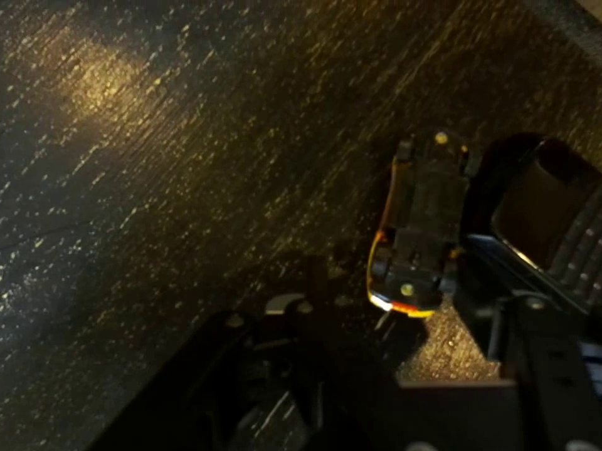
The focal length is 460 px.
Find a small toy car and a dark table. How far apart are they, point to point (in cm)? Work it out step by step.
Small toy car: pixel (424, 220), depth: about 17.0 cm
Dark table: pixel (156, 188), depth: about 16.9 cm
Difference in the image plane: about 9.9 cm
Depth difference = 17.0 - 16.9 = 0.1 cm
Total distance = sqrt(difference in the image plane^2 + depth difference^2) = sqrt(9.9^2 + 0.1^2) = 9.9 cm
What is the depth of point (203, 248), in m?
0.17
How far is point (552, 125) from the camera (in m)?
0.20
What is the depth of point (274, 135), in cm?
17.9
